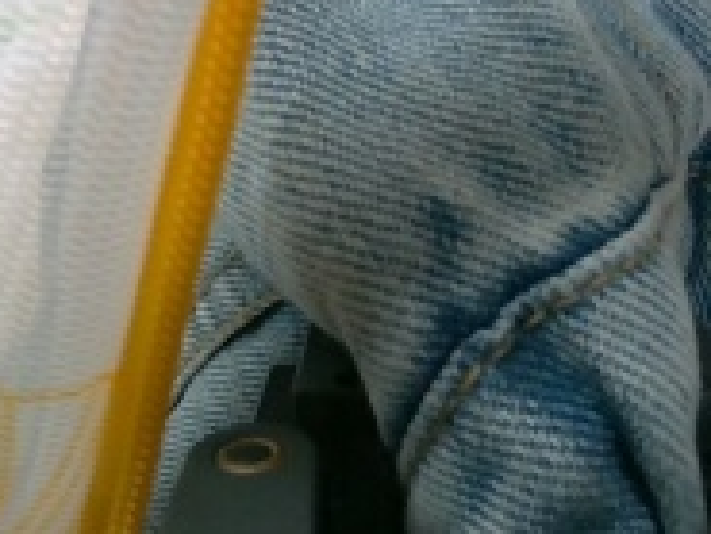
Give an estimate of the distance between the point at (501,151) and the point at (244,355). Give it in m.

0.037

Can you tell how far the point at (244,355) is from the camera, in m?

0.091

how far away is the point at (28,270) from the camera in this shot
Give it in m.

0.074

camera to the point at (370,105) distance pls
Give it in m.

0.070

